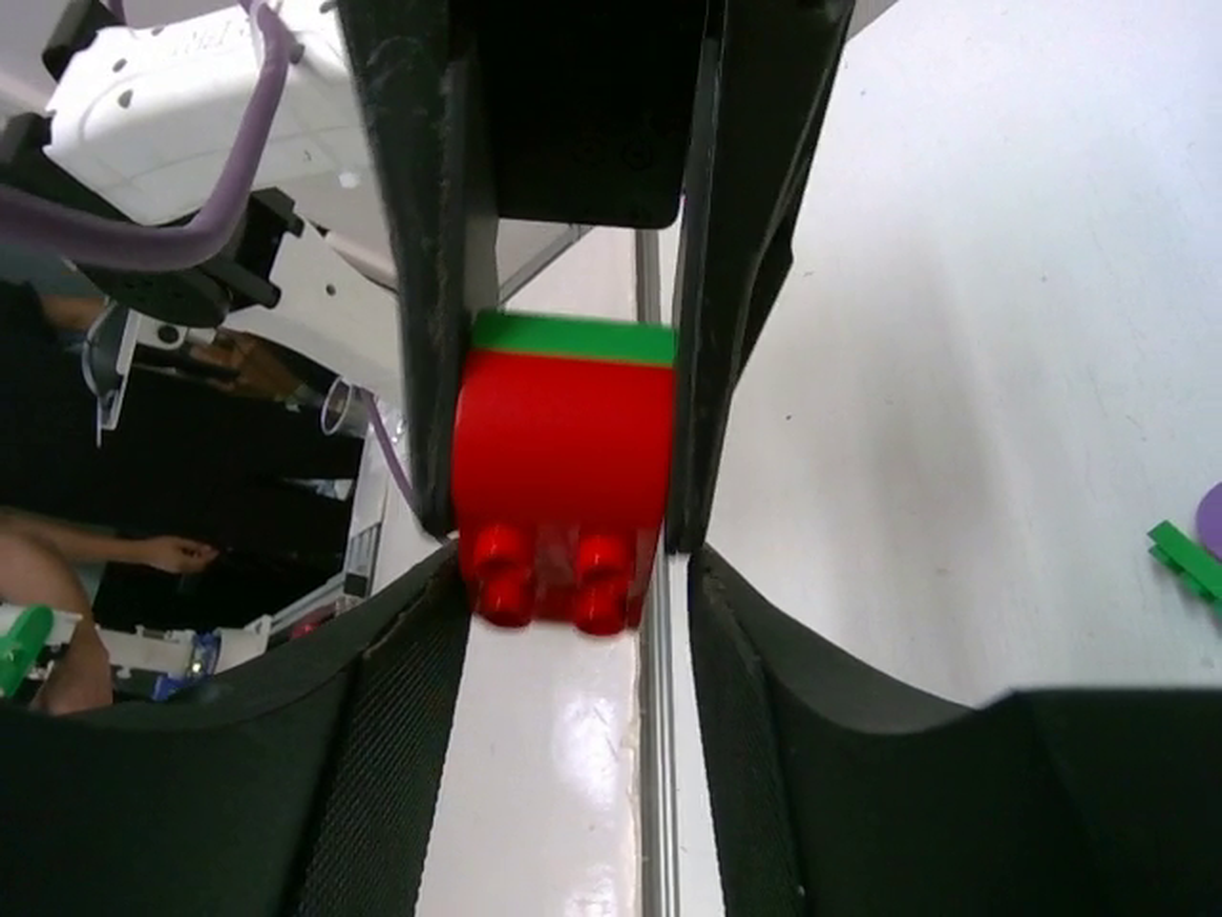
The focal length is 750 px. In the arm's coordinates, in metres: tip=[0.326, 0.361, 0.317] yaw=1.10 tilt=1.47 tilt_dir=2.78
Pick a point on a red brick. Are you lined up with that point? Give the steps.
Red brick: at (564, 461)
Going straight down, the gripper lands at: (1095, 750)
Offset right in the image ≈ 0.032 m, ignoring height (the point only appears left of the landing spot because of the viewpoint)
Offset up in the image ≈ -0.005 m, ignoring height (the point only appears above the landing spot because of the viewpoint)
Image right, in the arm's axes = (cos(yaw), sin(yaw)) = (cos(1.10), sin(1.10)) = (0.454, 0.891)
Image up, in the arm's axes = (-sin(yaw), cos(yaw)) = (-0.891, 0.454)
Move = offset right × image right + offset up × image up = 0.032 × (0.454, 0.891) + (-0.005) × (-0.891, 0.454) = (0.019, 0.026) m
Goal = tip + move = (0.326, 0.361) + (0.019, 0.026) = (0.345, 0.387) m
Length of the move = √(0.019² + 0.026²) = 0.032 m
Lined up (within 0.02 m)? 0.032 ≥ 0.02, so no
